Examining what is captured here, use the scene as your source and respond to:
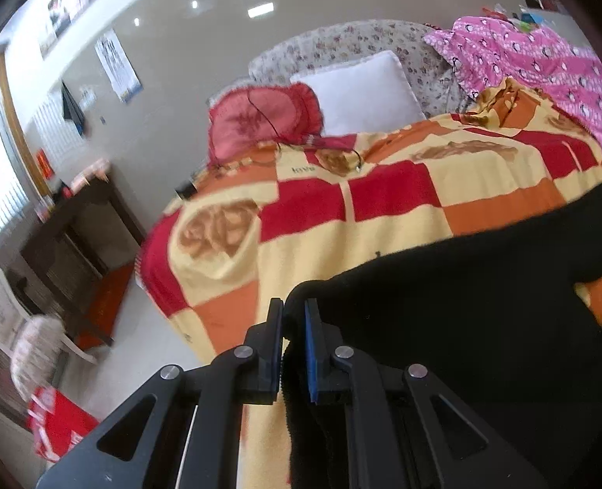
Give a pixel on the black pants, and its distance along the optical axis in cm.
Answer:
(461,318), 14.2 cm

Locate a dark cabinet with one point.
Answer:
(71, 229)

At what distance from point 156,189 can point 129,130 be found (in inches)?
16.85

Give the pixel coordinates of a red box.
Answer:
(59, 419)

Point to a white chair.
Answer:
(28, 339)

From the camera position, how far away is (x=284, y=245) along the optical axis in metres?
0.274

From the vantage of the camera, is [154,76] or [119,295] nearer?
[154,76]

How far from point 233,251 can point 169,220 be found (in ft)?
0.869

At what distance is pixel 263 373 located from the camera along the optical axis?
7.2cm

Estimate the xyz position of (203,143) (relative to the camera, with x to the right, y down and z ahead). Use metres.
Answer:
(-0.523, -0.547, 1.136)

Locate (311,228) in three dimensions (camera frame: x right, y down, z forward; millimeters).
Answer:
(11, -18, 270)

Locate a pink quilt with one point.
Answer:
(538, 58)

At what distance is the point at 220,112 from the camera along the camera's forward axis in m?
0.729

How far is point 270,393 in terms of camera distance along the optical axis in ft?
0.212

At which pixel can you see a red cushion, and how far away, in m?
[262,120], 0.696 m

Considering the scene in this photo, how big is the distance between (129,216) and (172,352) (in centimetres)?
107.7

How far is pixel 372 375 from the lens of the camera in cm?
6.5

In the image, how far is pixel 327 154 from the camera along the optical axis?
0.629 m

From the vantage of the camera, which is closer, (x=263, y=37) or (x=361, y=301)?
(x=361, y=301)

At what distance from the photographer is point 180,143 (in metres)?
1.128

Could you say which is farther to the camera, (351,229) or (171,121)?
(171,121)

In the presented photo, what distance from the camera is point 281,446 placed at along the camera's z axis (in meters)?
0.135

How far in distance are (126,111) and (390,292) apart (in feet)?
5.151
